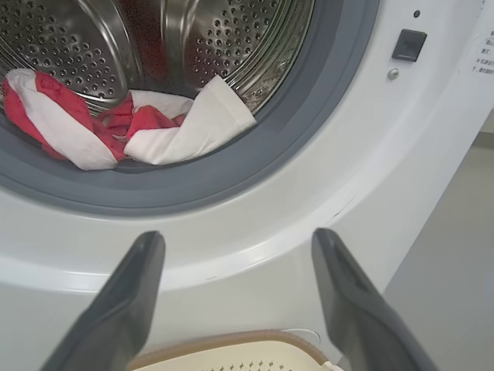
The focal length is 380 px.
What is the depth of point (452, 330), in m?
0.69
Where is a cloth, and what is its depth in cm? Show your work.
Location: (162, 129)
Edge pixels: (8, 117), (250, 126)
Apparent span = sqrt((250 - 8)^2 + (126 - 117)^2) = 242 px
Actual span ≈ 20.4 cm
Distance = focal length * actual span / apparent span = 380 * 20.4 / 242 = 32.0 cm
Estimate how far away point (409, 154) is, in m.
0.33
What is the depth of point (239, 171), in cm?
32.2
